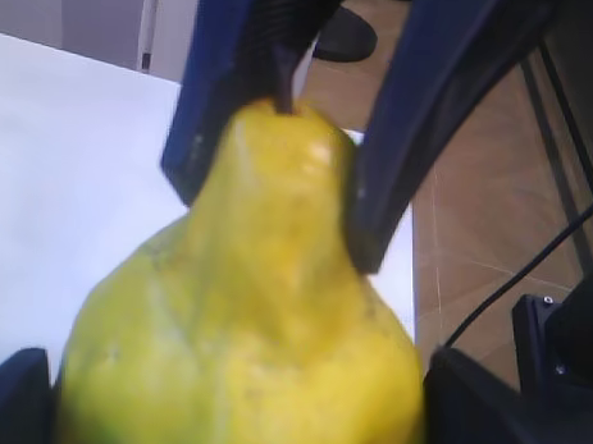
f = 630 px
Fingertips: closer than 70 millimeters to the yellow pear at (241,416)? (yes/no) Yes
